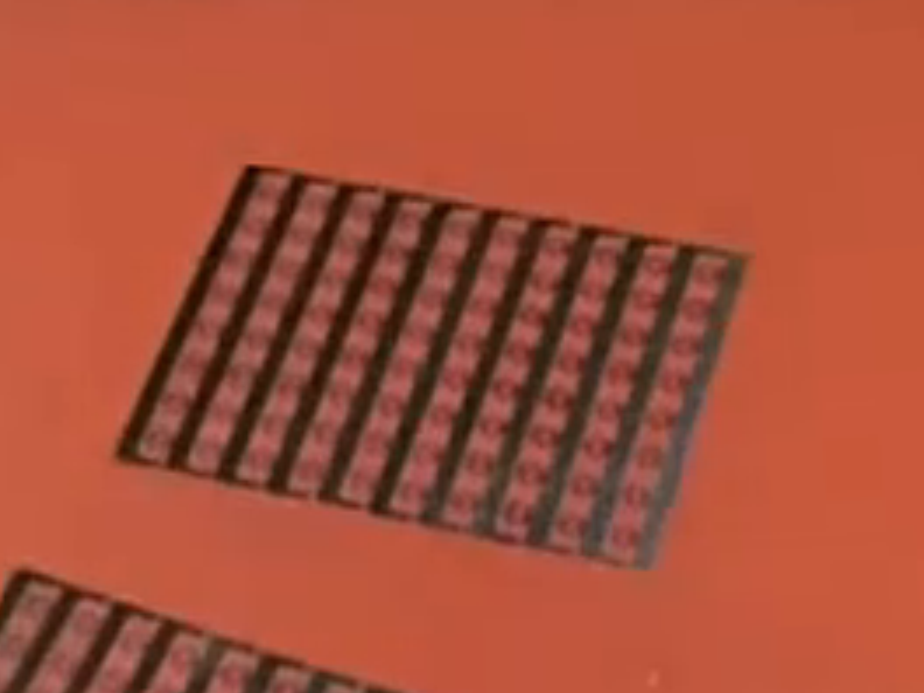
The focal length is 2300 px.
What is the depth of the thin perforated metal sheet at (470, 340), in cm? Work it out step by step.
Opposite edges: (179, 308), (702, 411)
True size ~ 8.1 cm
Size in pixels = sqrt((702 - 179)**2 + (411 - 308)**2) = 533 px
Depth = focal length * true size / size in pixels = 2300 * 8.1 / 533 = 35.0 cm
